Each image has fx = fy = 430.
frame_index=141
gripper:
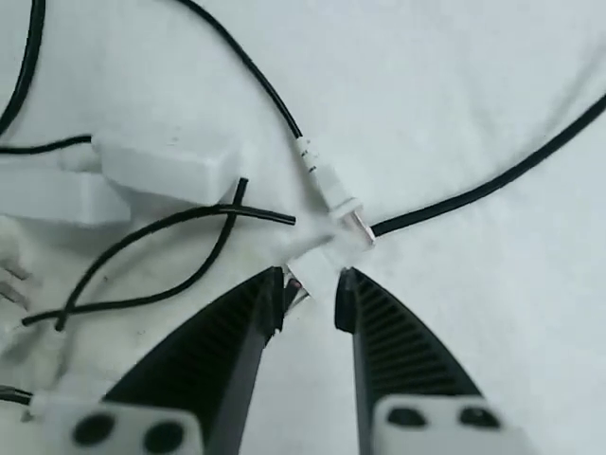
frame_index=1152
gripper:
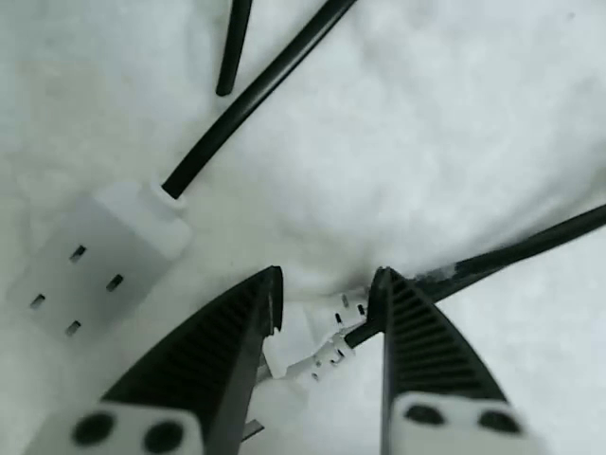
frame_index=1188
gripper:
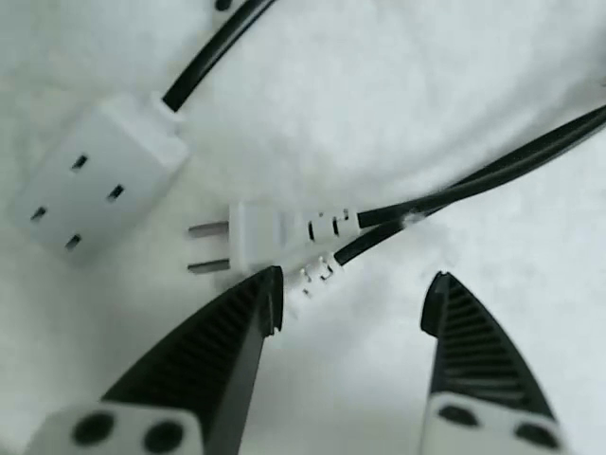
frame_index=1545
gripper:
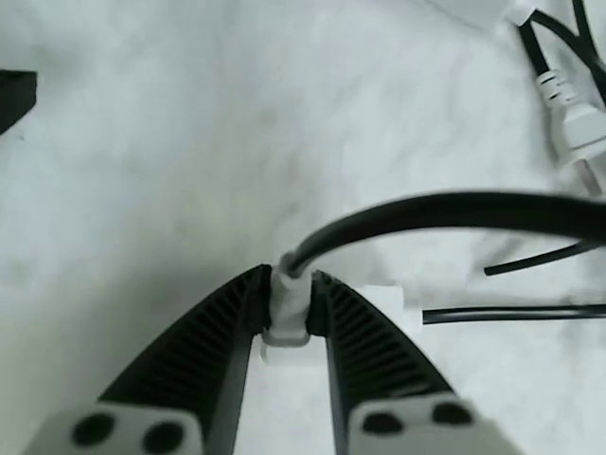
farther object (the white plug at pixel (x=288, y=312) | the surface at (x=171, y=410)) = The white plug at pixel (x=288, y=312).
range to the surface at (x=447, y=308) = 167 millimetres.
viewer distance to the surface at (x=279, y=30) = 188 millimetres.
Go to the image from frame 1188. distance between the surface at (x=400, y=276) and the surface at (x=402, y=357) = 35 millimetres.
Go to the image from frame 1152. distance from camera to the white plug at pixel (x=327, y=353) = 142 millimetres.
